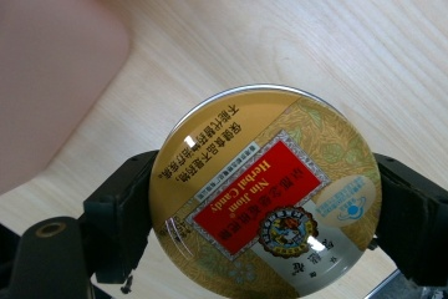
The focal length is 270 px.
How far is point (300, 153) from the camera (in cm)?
6.6
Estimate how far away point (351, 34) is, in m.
0.197
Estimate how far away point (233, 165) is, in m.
0.067
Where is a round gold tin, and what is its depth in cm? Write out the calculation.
Pixel: (265, 182)
Endpoints: (151, 191), (380, 191)
Span in the image = 380 − 151 = 229 px
Physical span ≈ 5.9 cm
Depth = focal length × physical span / span in the image = 270 × 5.9 / 229 = 7.0 cm
